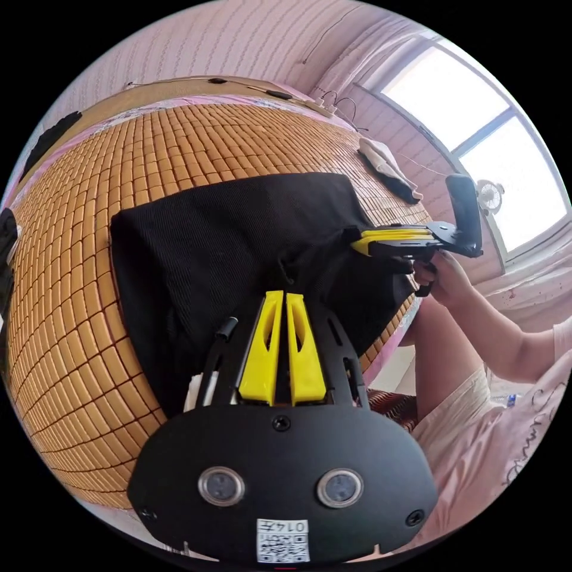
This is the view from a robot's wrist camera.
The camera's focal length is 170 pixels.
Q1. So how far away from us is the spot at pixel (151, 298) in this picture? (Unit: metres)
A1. approx. 0.138 metres

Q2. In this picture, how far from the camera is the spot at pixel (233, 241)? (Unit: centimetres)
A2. approx. 19.3 centimetres

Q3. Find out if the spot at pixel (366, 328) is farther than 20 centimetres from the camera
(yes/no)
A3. yes

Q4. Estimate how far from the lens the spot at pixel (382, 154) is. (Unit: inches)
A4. approx. 18.5 inches

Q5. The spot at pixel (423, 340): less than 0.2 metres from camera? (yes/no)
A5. no

